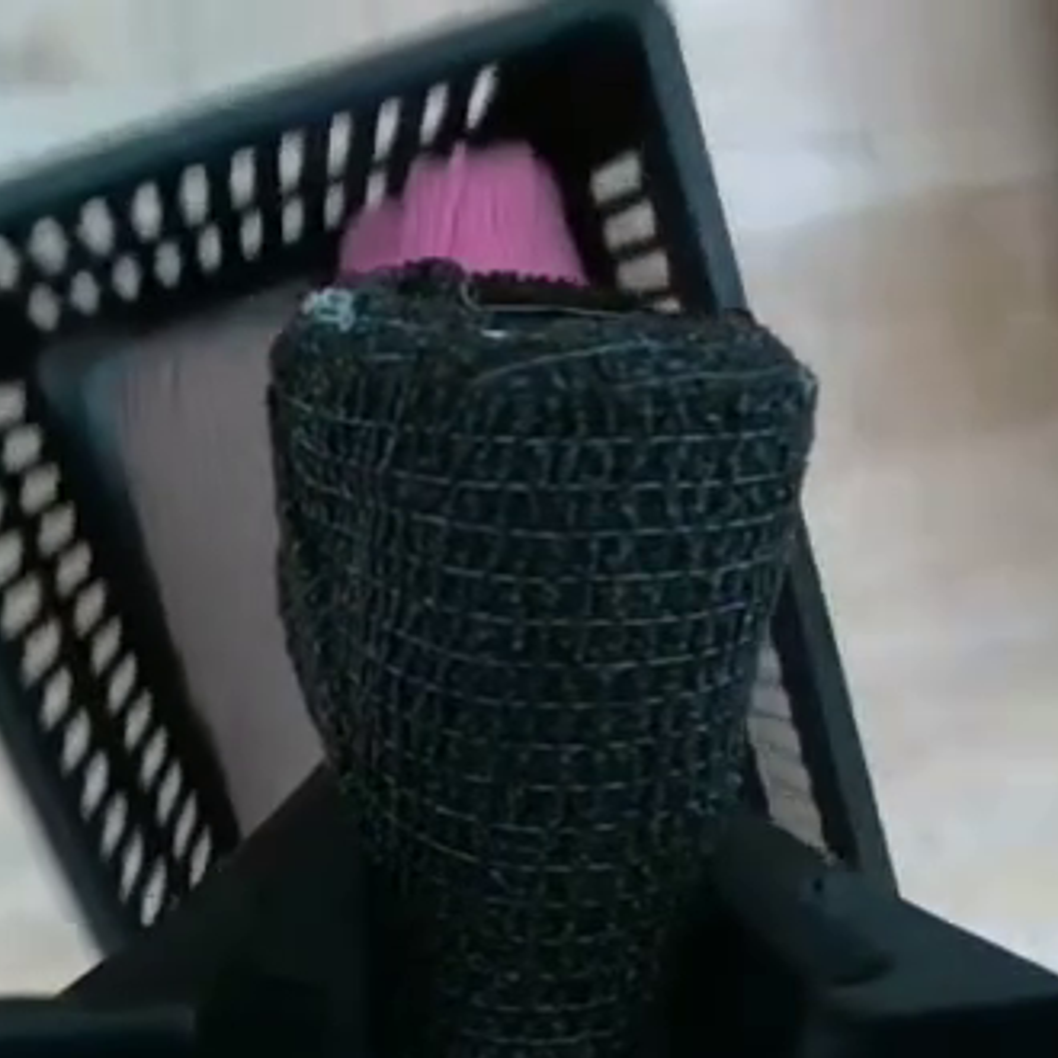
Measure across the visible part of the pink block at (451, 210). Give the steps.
True size ≈ 2.9 cm
Edge pixels: (366, 207), (564, 215)
Size in the image = √((564 − 366)² + (215 − 207)²) = 198 px
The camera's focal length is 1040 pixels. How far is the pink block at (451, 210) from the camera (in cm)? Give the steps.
Distance = focal length × true size / size in the image = 1040 × 2.9 / 198 = 15.2 cm
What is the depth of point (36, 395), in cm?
16.7
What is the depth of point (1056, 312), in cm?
20.6
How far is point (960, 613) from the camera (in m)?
0.22
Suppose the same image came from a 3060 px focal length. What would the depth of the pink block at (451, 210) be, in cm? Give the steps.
Distance = focal length × true size / size in the image = 3060 × 2.9 / 198 = 44.8 cm
